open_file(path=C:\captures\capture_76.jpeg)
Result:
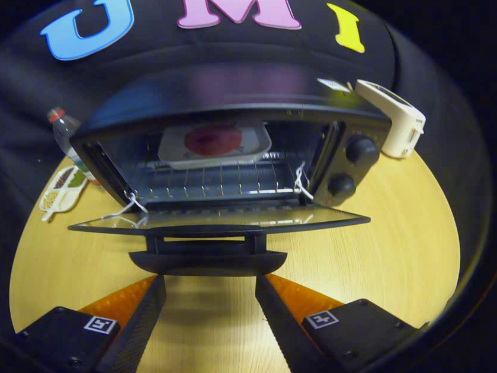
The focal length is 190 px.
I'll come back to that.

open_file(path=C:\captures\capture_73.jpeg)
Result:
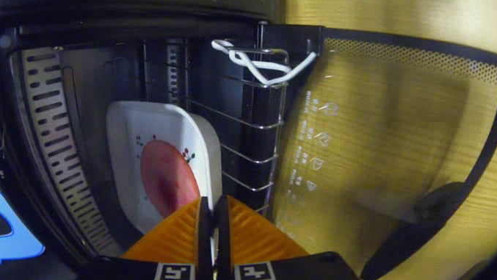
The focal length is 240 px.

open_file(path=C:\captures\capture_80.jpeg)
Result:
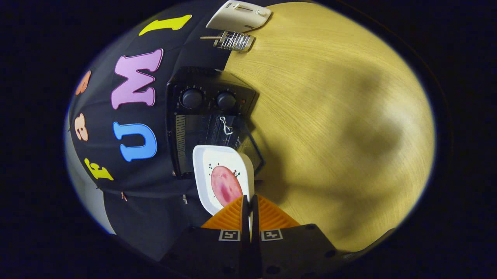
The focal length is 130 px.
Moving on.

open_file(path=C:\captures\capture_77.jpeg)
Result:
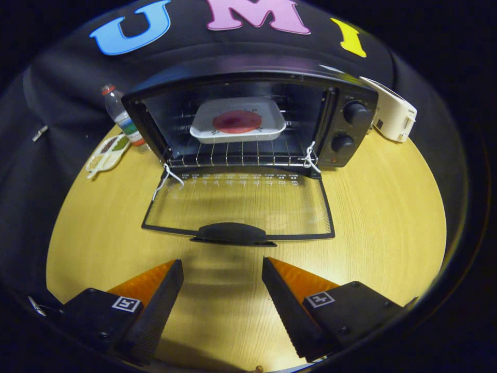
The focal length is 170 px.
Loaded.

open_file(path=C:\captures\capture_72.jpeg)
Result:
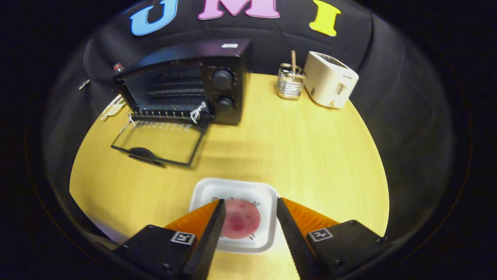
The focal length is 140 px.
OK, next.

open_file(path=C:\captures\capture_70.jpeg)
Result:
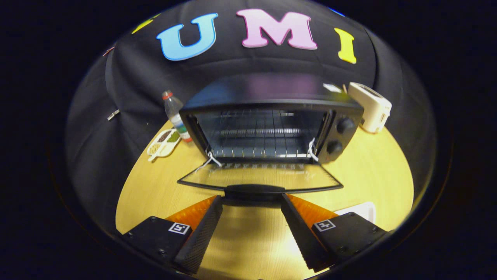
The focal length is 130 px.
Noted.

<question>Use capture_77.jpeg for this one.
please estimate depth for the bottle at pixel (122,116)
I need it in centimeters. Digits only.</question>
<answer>23.3</answer>
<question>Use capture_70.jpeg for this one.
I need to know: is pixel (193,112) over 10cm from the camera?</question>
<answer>Yes.</answer>
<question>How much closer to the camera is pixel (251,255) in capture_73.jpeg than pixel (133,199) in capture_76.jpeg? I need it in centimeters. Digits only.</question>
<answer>13.2</answer>
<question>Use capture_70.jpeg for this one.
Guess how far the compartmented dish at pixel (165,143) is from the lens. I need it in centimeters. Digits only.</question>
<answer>39.7</answer>
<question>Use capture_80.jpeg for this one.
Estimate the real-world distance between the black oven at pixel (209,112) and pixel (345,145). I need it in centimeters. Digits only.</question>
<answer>24.5</answer>
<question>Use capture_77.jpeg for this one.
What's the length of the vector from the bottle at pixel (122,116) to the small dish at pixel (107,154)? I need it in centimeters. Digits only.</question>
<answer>18.9</answer>
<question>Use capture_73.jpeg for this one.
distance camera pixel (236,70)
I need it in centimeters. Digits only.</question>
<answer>16.2</answer>
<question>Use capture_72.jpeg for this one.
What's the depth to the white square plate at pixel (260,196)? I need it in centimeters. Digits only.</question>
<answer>23.2</answer>
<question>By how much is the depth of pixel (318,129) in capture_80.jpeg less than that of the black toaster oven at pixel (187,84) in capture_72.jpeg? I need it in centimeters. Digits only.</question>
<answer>21.3</answer>
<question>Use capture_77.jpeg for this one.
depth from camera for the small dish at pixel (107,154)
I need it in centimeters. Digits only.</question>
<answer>34.2</answer>
